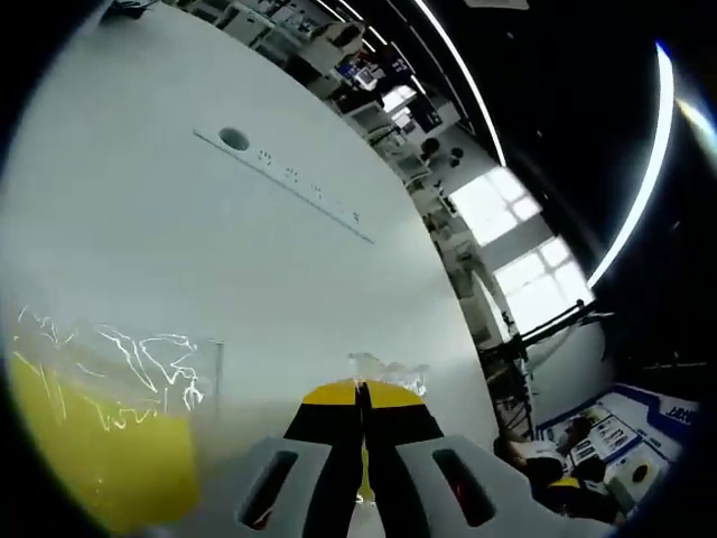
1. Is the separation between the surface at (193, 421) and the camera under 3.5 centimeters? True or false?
False.
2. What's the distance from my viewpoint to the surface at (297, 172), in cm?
About 28.9 centimeters from the camera.
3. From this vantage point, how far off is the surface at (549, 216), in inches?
The depth is 148.5 inches.
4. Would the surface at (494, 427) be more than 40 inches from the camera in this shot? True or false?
False.
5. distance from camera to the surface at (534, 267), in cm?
It's roughly 378.3 centimeters from the lens.
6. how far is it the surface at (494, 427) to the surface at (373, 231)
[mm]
The distance is about 586 millimeters.
